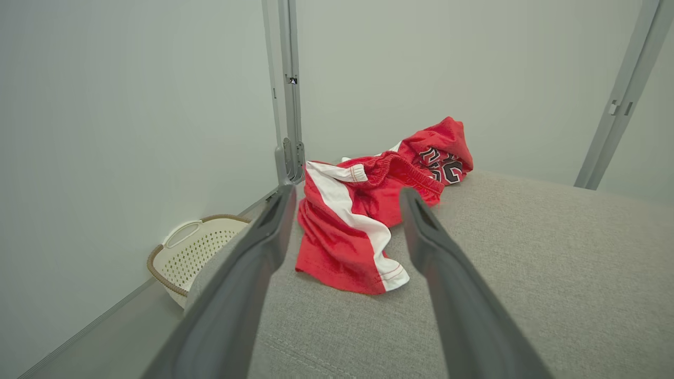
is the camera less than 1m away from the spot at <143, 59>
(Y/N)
Y
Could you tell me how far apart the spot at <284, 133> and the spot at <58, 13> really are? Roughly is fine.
roughly 0.68m
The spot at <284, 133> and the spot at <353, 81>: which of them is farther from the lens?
the spot at <284, 133>
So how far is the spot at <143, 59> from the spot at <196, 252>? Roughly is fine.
roughly 0.48m
